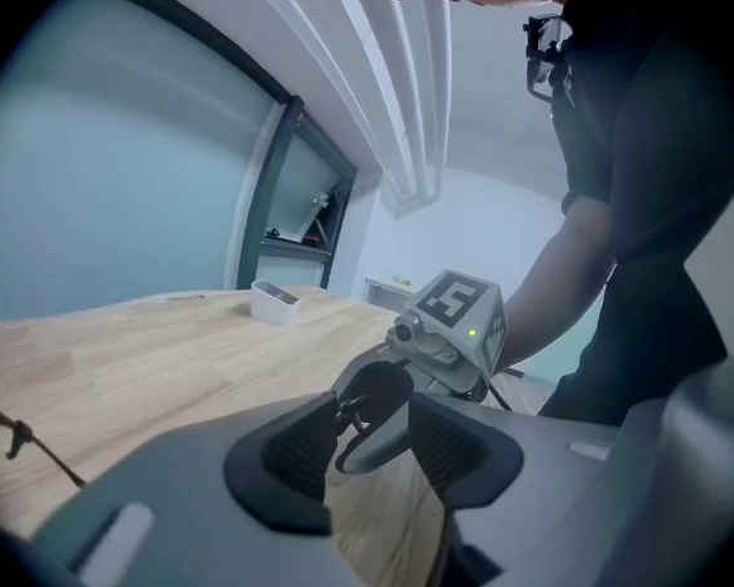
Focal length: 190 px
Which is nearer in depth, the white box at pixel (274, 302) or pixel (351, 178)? The white box at pixel (274, 302) is closer to the camera.
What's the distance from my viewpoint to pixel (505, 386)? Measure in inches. Estimated at 75.7 inches.
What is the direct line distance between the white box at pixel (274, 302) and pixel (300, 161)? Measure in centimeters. Close to 134.5 centimeters.
